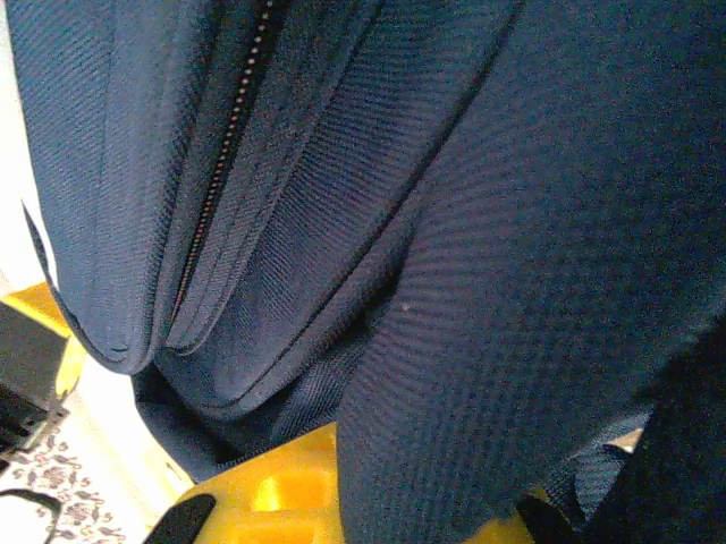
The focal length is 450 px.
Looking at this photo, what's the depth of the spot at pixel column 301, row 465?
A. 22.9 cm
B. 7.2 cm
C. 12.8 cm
B.
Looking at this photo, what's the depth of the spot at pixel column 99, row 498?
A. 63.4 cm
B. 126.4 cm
A.
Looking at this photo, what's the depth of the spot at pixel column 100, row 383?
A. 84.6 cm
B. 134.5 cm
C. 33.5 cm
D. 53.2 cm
D.
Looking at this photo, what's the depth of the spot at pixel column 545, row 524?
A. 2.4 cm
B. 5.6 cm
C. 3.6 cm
B.
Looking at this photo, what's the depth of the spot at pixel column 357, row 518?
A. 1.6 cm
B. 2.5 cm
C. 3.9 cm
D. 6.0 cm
D.
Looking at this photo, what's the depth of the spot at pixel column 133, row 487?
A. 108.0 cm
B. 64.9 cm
B.
